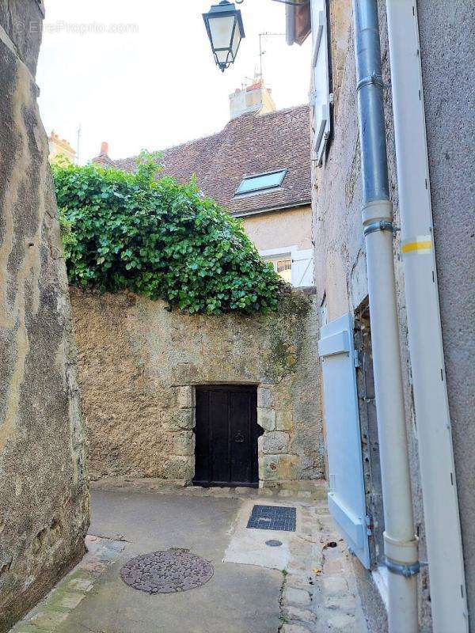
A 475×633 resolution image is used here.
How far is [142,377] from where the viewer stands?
5.78 meters

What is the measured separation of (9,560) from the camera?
2414 millimetres

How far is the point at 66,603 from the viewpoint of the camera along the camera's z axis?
2648 mm

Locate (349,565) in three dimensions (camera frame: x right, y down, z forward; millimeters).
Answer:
(831, 1847, 3162)

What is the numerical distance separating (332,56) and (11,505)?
3.78m

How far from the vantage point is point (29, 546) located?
261 centimetres

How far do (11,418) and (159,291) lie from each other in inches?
135

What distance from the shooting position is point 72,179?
18.9ft

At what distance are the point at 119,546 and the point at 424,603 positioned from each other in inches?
114

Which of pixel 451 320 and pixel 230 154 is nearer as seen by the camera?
pixel 451 320

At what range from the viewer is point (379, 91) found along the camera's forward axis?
1.70 meters

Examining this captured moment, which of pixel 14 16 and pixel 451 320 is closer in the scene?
pixel 451 320

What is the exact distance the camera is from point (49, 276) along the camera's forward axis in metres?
3.07

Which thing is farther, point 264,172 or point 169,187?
point 264,172

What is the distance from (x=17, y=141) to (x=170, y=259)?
309cm

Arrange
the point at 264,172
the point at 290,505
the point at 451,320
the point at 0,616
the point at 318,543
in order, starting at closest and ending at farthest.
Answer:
the point at 451,320 < the point at 0,616 < the point at 318,543 < the point at 290,505 < the point at 264,172

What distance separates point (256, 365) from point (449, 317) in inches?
177

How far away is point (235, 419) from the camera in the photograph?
5863 millimetres

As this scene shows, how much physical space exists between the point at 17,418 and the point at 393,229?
7.60ft

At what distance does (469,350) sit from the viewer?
113 centimetres

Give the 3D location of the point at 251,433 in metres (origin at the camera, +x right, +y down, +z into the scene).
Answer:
(0.19, 1.60, 5.82)

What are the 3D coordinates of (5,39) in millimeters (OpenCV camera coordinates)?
(-1470, -1762, 2707)

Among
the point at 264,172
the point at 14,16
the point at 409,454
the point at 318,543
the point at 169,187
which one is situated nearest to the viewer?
the point at 409,454
